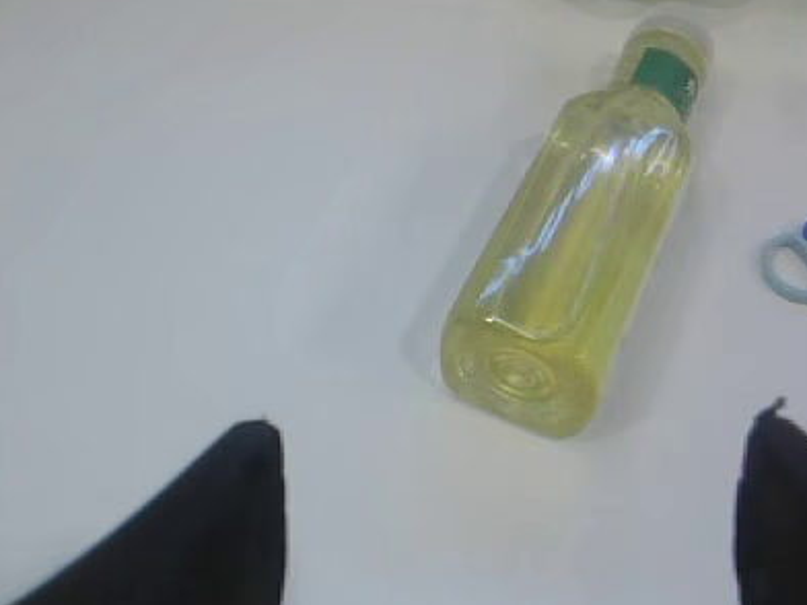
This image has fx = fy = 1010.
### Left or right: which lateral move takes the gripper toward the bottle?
right

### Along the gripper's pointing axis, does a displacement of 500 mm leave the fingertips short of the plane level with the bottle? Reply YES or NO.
NO.

